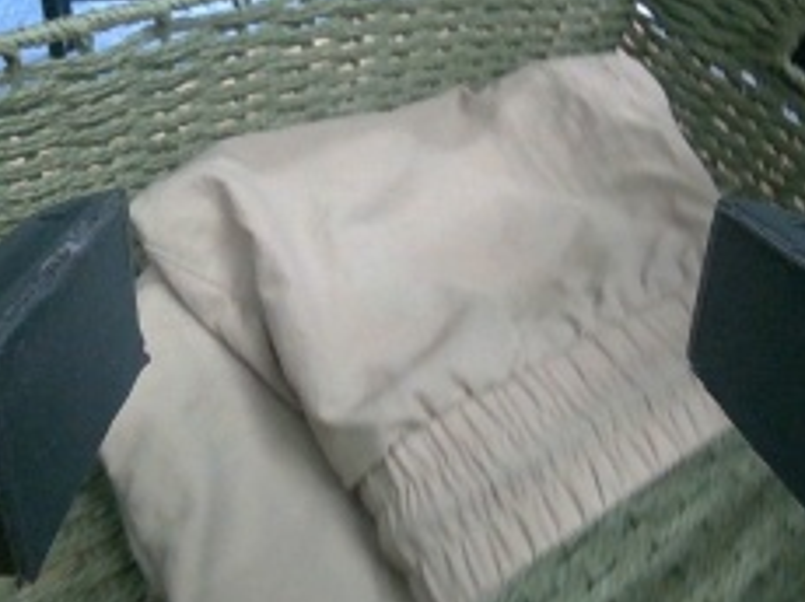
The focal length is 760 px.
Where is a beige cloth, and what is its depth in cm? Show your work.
Location: (432, 257)
Endpoints: (365, 117), (630, 491)
Apparent size = √((630 - 365)² + (491 - 117)²) = 458 px
Actual size ≈ 17.4 cm
Distance from the camera = focal length · actual size / apparent size = 760 · 17.4 / 458 = 28.9 cm
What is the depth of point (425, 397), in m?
0.238
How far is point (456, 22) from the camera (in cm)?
33.3
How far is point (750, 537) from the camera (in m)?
0.263
